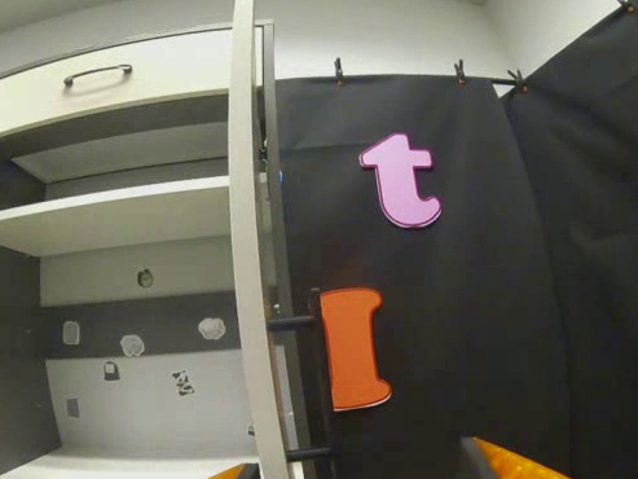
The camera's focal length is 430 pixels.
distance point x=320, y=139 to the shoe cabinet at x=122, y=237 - 20 inches
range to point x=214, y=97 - 20 inches
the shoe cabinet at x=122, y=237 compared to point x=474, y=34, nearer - The shoe cabinet at x=122, y=237
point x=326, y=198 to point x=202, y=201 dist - 16 inches
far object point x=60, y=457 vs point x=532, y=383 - Point x=532, y=383
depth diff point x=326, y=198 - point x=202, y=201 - 15 inches
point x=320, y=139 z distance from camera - 36 inches
